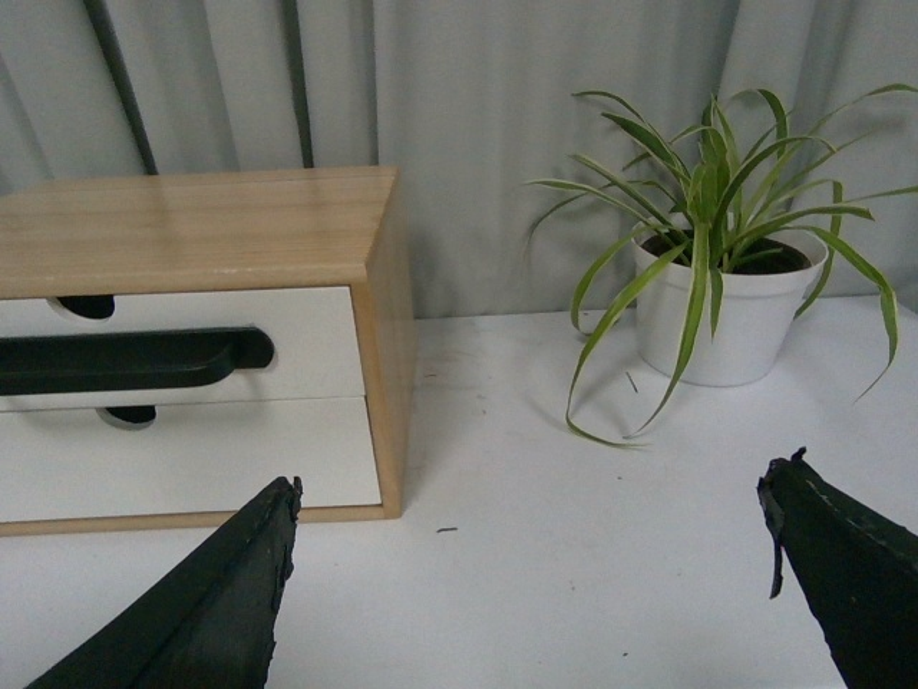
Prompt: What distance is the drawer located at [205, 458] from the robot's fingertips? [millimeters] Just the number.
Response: 356

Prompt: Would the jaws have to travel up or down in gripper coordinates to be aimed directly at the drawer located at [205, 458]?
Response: down

